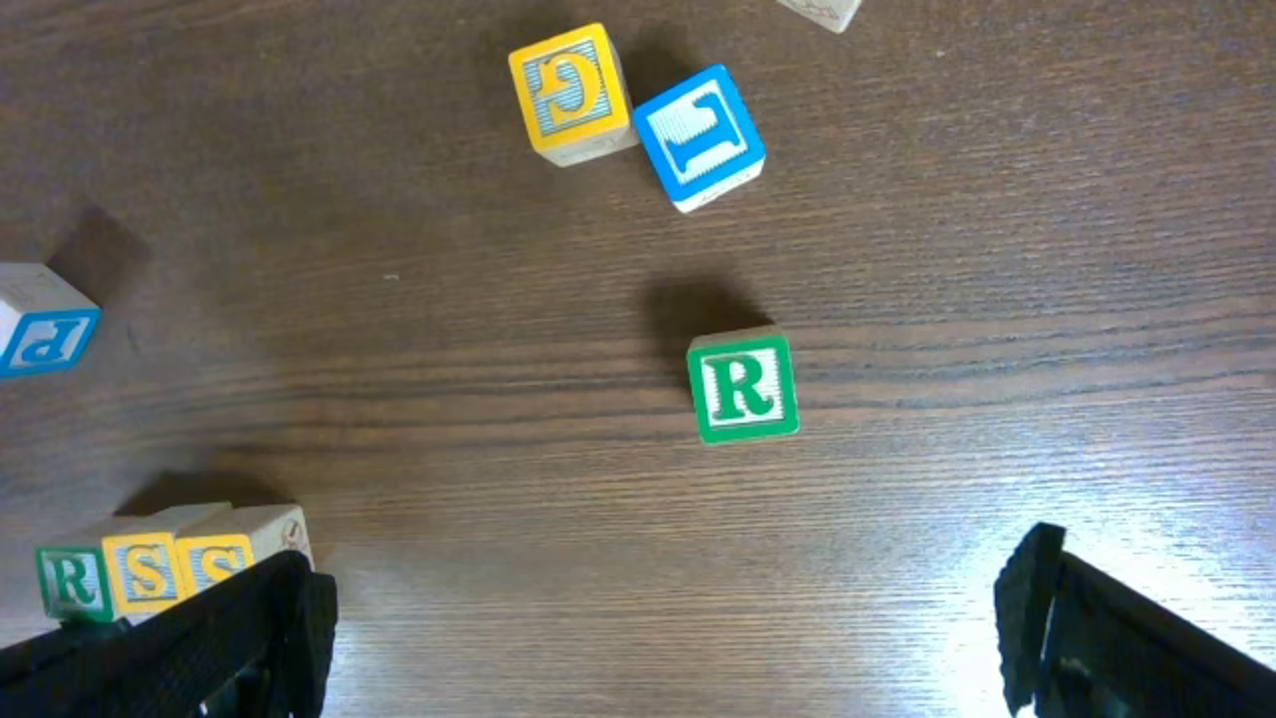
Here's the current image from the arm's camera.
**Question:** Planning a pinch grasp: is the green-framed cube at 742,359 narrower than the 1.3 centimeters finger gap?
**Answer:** No

